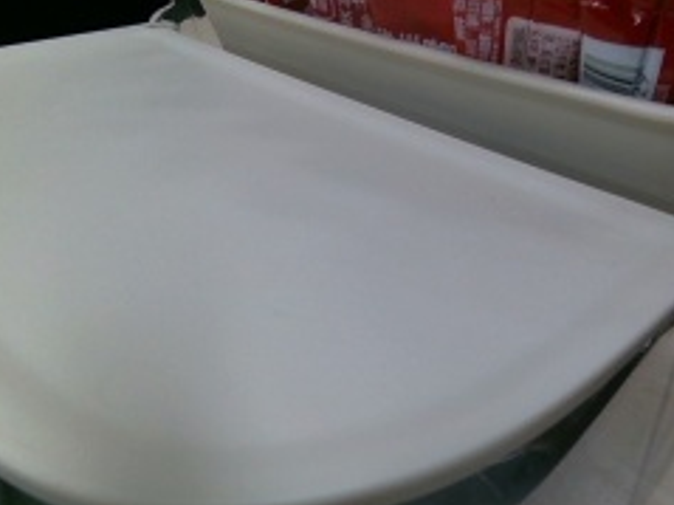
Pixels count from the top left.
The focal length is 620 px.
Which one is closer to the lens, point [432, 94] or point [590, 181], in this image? Should be point [590, 181].
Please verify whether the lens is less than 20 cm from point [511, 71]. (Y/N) Y.
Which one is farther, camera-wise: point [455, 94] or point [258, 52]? My answer is point [258, 52].
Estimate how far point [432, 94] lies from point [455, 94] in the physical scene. ~0.5 cm
